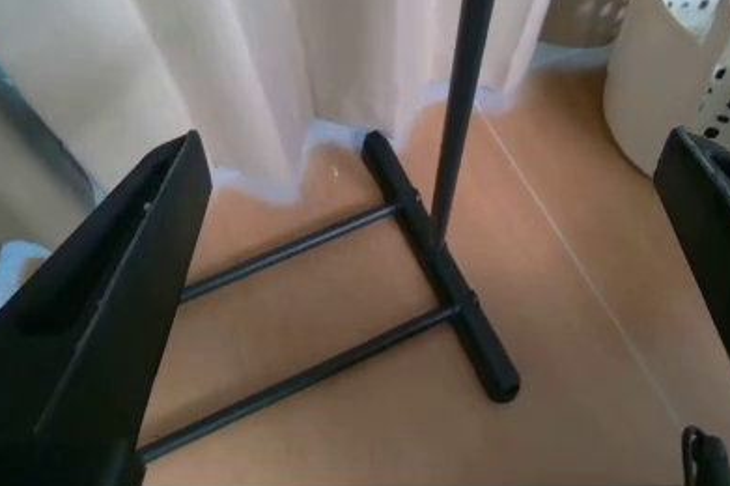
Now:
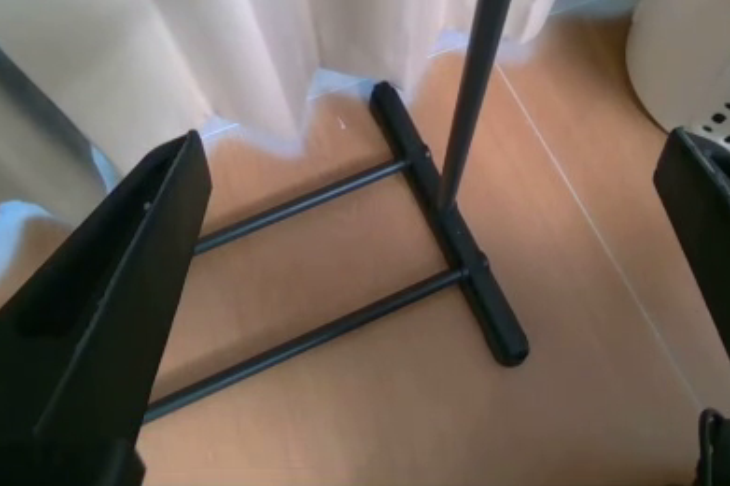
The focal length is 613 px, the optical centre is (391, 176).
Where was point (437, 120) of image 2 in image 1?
[426, 166]
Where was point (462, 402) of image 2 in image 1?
[455, 438]
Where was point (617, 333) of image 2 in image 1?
[604, 367]
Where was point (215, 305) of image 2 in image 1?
[212, 346]
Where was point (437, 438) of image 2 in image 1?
[432, 474]
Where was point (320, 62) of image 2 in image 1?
[314, 112]
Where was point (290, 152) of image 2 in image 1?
[286, 198]
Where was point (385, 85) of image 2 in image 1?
[376, 134]
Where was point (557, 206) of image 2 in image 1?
[542, 245]
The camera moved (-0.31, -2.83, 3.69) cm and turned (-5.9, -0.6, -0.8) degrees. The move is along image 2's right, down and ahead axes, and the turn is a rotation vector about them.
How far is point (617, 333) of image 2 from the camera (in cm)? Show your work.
Match in image 1: (604, 367)
Lens distortion: small
With the camera's turn undone = (604, 367) rotated by (5.9, 0.6, 0.8) degrees = (603, 303)
Disparity in y = 303 − 333 = -30 px
Pixels from centre = 303 − 176 = 127 px
Depth = (focal length × move down − pixels from centre × move ahead) / disparity = (613 × (-2.83) − 127 × 3.69) / (-30) = (-1734.79 − 468.63) / (-30) = -2203.42 / (-30) = 73.4 cm
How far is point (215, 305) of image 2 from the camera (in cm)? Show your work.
Match in image 1: (212, 346)
Lens distortion: small
With the camera's turn undone = (212, 346) rotated by (5.9, 0.6, 0.8) degrees = (221, 277)
Disparity in y = 277 − 305 = -28 px
Pixels from centre = 277 − 176 = 101 px
Depth = (focal length × move down − pixels from centre × move ahead) / disparity = (613 × (-2.83) − 101 × 3.69) / (-28) = (-1734.79 − 372.69) / (-28) = -2107.48 / (-28) = 75.3 cm
